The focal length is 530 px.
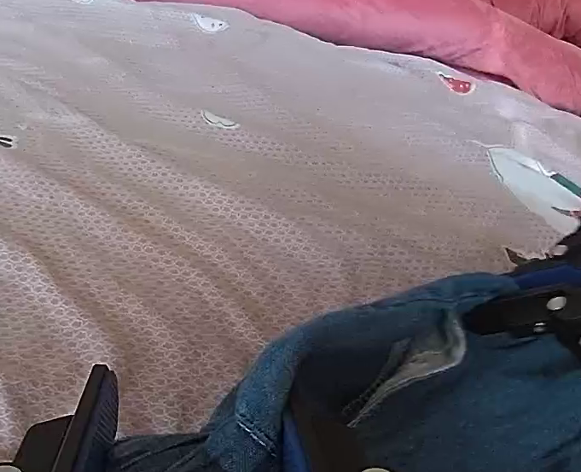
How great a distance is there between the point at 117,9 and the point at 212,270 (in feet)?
1.25

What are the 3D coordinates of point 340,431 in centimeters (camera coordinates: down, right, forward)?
(3.7, 1.1, 9.7)

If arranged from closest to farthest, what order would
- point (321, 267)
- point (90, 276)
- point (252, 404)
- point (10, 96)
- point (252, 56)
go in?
point (252, 404), point (90, 276), point (321, 267), point (10, 96), point (252, 56)

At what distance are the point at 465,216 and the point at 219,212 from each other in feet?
0.58

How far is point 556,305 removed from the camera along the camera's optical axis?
0.608 ft

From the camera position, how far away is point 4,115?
1.018 ft

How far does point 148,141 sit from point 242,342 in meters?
0.16

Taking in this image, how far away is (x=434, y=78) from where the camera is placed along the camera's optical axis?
22.59 inches

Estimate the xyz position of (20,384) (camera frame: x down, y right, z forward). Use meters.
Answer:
(0.053, -0.095, 0.164)

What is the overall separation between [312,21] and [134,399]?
53.2 centimetres

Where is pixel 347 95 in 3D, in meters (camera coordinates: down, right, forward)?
(-0.127, 0.055, 0.465)

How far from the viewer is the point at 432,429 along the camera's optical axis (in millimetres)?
188

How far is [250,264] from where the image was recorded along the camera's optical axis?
257mm

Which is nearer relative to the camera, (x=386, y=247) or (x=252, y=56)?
(x=386, y=247)

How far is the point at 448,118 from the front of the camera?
487 mm

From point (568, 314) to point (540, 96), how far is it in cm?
64.3

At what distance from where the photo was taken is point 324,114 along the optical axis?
0.42 metres

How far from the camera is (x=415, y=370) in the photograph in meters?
0.16

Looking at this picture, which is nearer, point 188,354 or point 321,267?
point 188,354

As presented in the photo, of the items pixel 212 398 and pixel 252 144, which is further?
pixel 252 144

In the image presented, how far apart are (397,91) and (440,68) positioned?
14.8cm

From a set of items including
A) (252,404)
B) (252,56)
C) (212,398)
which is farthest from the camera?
(252,56)

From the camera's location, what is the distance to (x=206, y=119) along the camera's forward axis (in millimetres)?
362
